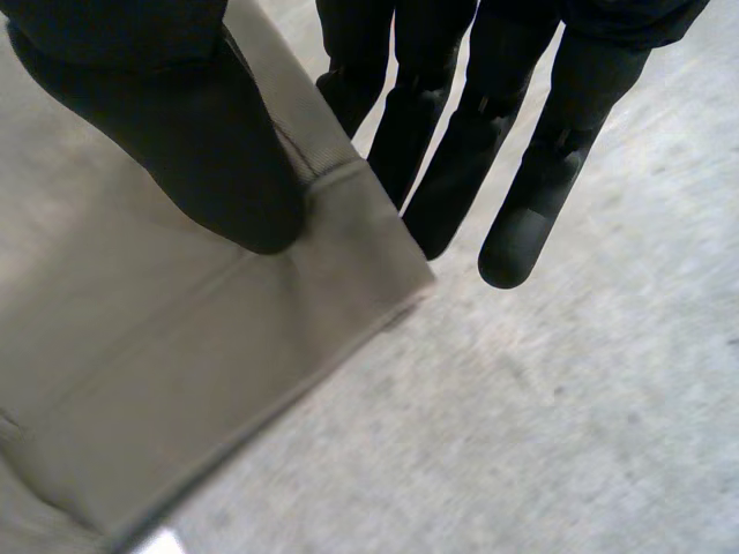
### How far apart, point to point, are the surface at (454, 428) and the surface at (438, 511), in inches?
Around 4.7 inches

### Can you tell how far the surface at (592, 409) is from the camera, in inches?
Around 26.1 inches

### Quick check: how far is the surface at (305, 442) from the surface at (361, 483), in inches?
Around 4.1 inches

